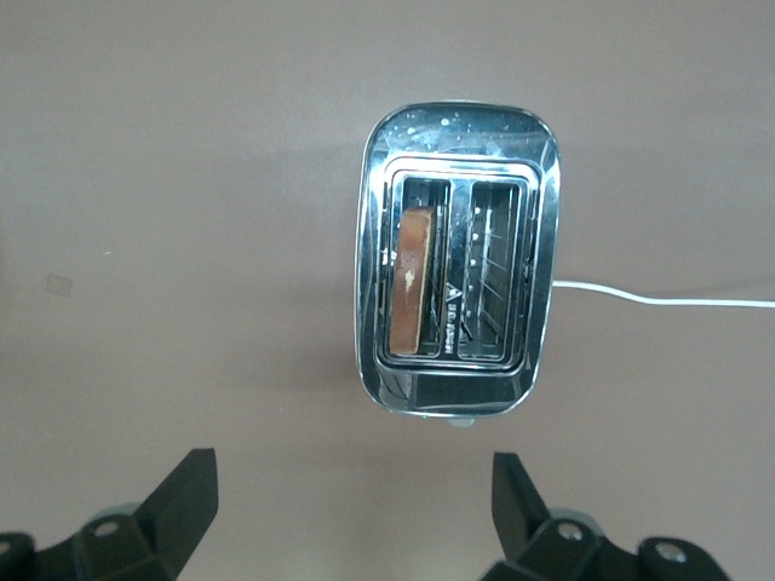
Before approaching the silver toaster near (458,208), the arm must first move 6.4 cm right and 10.0 cm up.
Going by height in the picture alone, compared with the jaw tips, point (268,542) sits lower.
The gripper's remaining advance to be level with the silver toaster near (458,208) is 20.6 cm.
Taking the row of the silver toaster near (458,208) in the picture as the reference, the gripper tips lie below it.
